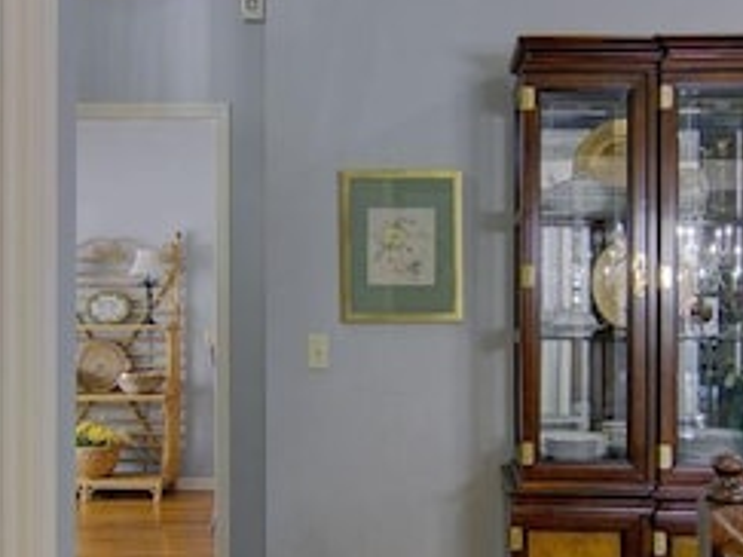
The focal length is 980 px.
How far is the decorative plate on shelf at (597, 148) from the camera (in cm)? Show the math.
Endpoints: (609, 118), (609, 187)
Actual size: about 21.0 cm
Apparent size = 187 - 118 = 69 px
Depth = focal length * actual size / apparent size = 980 * 21.0 / 69 = 298.3 cm
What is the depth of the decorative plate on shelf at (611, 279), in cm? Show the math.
Endpoints: (616, 231), (616, 328)
Actual size: about 29.5 cm
Apparent size = 328 - 231 = 97 px
Depth = focal length * actual size / apparent size = 980 * 29.5 / 97 = 298.0 cm
